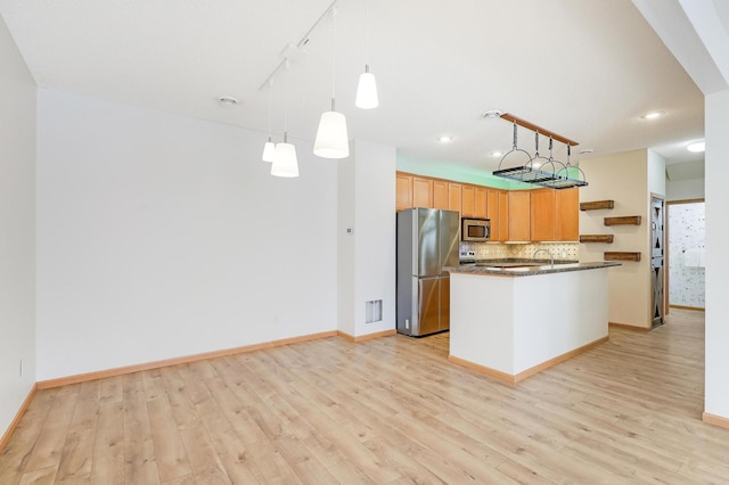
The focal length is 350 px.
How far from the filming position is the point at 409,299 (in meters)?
4.91

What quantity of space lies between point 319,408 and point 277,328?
1.83m

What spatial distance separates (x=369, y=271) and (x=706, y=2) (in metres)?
3.80

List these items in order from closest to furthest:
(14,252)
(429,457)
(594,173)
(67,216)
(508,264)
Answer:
(429,457) → (14,252) → (67,216) → (594,173) → (508,264)

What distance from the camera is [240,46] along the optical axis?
8.06ft

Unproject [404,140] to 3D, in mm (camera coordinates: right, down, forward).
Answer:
(548, -1381, 4734)

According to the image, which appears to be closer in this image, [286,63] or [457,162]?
[286,63]

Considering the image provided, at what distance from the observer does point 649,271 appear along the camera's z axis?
16.8ft

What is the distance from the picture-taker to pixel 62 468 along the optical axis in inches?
79.6

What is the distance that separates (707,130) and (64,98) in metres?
5.31

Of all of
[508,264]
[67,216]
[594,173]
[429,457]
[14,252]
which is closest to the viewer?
[429,457]

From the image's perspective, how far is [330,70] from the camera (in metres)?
2.82

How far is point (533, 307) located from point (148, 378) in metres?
3.80

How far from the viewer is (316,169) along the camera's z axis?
188 inches

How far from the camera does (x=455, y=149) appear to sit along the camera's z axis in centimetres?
515

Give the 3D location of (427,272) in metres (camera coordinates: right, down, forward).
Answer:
(0.89, 0.43, 4.92)

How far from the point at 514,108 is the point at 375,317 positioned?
3054 mm

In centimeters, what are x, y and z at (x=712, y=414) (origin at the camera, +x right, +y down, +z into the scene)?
(247, 123, 248)

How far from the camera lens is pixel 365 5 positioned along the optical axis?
205 cm

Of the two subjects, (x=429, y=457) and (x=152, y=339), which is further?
(x=152, y=339)

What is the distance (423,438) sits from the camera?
2.30m

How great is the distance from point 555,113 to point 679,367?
2.94 metres

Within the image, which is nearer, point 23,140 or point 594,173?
point 23,140
